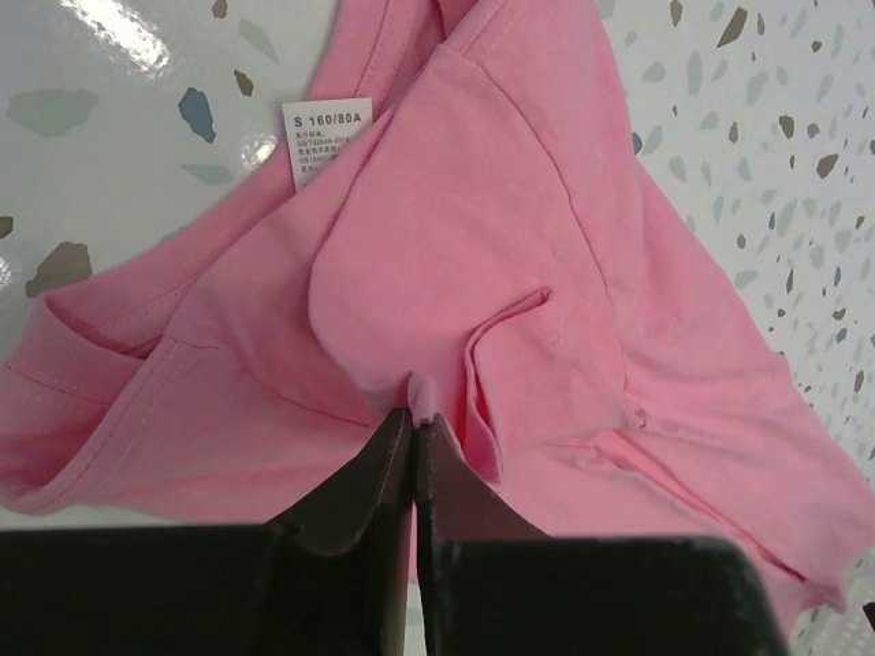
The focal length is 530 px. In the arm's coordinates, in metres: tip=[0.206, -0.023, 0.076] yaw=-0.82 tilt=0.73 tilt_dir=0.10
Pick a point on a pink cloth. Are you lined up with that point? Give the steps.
Pink cloth: at (487, 269)
Where the gripper would land if lowered straight down: (357, 369)
Error right in the image ~ 0.058 m
Error up in the image ~ 0.030 m
Image right, in the arm's axes = (cos(yaw), sin(yaw)) = (cos(-0.82), sin(-0.82)) = (0.682, -0.731)
Image up, in the arm's axes = (-sin(yaw), cos(yaw)) = (0.731, 0.682)
Move = error right * image right + error up * image up = 0.058 * (0.682, -0.731) + 0.030 * (0.731, 0.682) = (0.061, -0.022) m
Goal = tip + move = (0.206, -0.023) + (0.061, -0.022) = (0.267, -0.045) m
Length of the move = sqrt(0.061**2 + (-0.022)**2) = 0.065 m
Lined up (within 0.02 m)? 0.065 >= 0.02, so no
